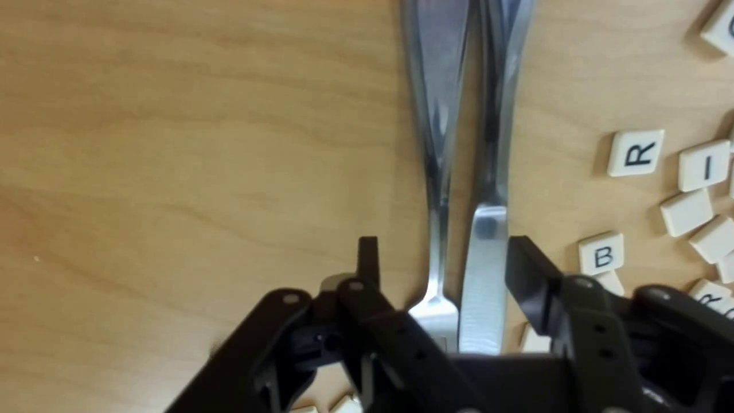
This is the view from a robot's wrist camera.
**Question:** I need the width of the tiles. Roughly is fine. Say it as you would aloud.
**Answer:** twenty-one millimetres

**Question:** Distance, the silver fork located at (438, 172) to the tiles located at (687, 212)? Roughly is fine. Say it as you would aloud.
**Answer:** one hundred sixteen millimetres

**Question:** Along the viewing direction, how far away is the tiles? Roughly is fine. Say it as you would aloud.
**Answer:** one hundred eighty-five millimetres

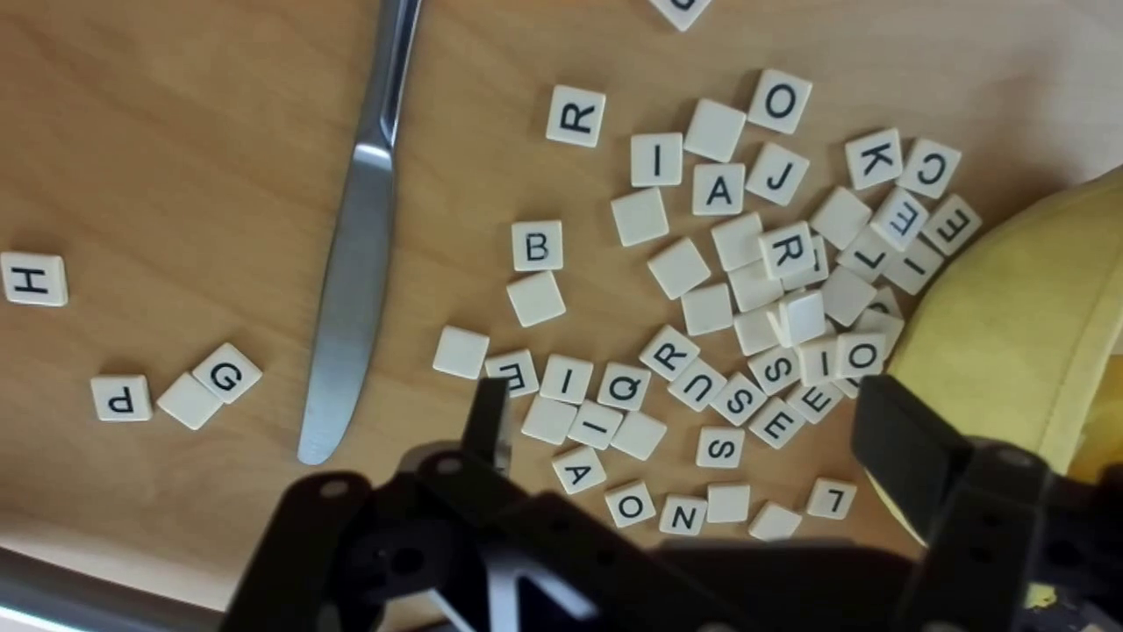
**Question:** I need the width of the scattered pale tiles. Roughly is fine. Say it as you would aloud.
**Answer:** nineteen millimetres

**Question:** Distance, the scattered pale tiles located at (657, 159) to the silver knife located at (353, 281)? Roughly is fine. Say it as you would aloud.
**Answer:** one hundred twenty-three millimetres

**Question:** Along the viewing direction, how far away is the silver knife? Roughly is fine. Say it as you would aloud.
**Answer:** two hundred forty-five millimetres

